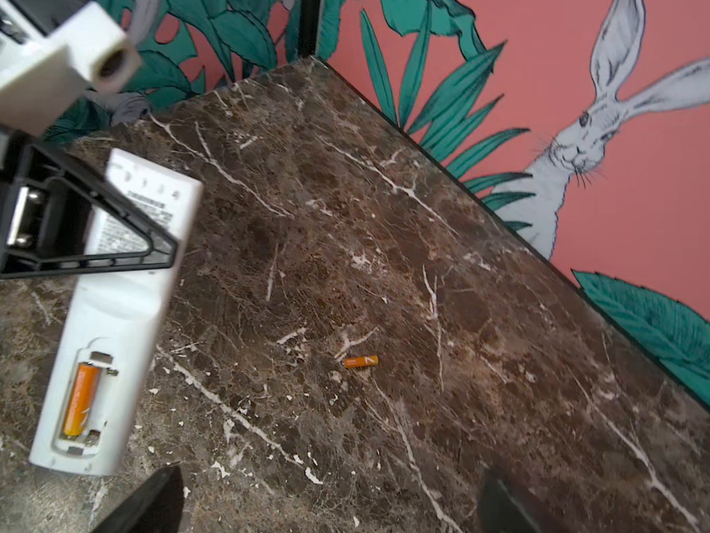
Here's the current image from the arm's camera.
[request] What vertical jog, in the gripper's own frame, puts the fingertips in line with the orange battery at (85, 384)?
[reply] 5.1 cm down.
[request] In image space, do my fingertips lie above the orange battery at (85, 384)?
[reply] No.
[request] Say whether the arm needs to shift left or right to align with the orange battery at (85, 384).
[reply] Left.
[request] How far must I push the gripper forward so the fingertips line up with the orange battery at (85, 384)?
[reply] 9.6 cm.
